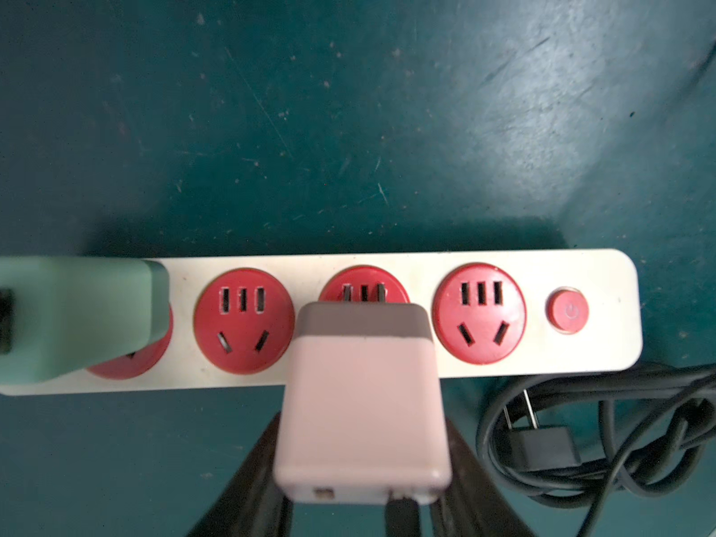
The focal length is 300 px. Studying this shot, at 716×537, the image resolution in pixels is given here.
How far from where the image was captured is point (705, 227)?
14.5 cm

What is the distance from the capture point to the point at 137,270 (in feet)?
0.360

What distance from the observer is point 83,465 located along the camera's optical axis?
201 millimetres

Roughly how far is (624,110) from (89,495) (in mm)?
373

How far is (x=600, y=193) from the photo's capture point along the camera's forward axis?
0.134 m

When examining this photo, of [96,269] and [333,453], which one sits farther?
[96,269]

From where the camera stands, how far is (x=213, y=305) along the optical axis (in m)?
0.123

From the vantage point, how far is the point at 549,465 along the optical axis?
15.1 cm

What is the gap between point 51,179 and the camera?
119mm

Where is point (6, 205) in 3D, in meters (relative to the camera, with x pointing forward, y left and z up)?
(0.123, 0.141, 0.024)

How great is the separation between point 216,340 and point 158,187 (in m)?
0.063

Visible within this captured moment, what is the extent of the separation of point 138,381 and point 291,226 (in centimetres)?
8.9

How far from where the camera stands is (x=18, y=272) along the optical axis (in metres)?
0.082

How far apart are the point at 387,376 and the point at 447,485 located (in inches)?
1.00

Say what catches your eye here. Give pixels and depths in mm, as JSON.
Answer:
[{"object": "pink plug", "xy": [359, 394], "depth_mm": 76}, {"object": "strip", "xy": [543, 278], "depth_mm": 129}, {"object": "tabletop", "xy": [357, 117], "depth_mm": 114}]

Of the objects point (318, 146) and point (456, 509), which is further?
point (318, 146)

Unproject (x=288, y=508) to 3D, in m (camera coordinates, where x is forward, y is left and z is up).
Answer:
(0.074, 0.017, -0.054)

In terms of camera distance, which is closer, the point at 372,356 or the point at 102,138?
the point at 372,356
